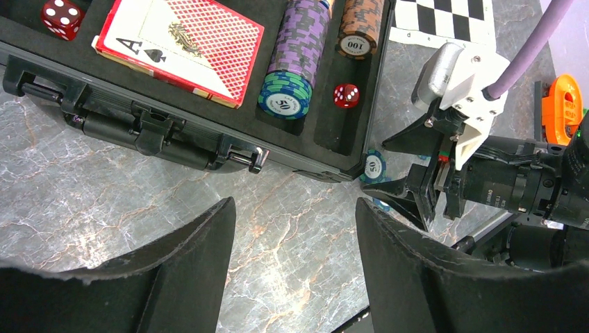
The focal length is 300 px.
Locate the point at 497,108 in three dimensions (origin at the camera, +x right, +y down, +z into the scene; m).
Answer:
(0.119, -0.035, 0.179)

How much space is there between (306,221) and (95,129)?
198 millimetres

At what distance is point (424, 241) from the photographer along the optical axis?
9.1 cm

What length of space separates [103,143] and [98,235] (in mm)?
71

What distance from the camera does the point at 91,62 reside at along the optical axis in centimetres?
17.5

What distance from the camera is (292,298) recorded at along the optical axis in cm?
29.8

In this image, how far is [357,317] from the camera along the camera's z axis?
1.088 ft

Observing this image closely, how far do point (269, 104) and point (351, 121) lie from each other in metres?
0.08

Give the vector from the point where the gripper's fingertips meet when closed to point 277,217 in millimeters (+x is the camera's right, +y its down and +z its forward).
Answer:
(-19, 30, 145)

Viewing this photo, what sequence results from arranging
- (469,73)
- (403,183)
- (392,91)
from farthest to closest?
(392,91), (403,183), (469,73)

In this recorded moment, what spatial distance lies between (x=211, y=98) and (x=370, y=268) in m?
0.15

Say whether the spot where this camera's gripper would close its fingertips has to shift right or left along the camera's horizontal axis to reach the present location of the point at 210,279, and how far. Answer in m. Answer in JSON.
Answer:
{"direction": "left", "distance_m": 0.029}

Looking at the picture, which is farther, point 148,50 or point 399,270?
point 148,50

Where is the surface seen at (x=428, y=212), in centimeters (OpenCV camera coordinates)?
(11.0, 3.8, 25.5)

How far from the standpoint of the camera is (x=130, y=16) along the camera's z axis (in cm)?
18.0

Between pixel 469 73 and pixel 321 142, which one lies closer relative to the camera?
pixel 469 73

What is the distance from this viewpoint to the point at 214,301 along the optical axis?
11.2 centimetres

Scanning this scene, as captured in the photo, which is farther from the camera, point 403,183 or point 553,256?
point 553,256

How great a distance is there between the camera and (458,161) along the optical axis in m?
0.22

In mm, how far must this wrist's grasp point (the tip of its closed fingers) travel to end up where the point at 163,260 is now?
81

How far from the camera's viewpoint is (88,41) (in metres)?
0.18

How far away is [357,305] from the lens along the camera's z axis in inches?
13.08

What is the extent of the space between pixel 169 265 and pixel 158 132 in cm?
15.3

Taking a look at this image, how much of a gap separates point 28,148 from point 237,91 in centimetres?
15.5

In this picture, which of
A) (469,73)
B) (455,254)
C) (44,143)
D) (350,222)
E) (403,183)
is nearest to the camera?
(455,254)

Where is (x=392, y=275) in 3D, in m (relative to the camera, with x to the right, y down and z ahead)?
(0.028, 0.033, 0.091)

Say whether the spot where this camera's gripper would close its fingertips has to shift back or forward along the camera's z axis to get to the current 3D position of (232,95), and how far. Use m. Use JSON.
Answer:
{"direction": "forward", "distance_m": 0.055}
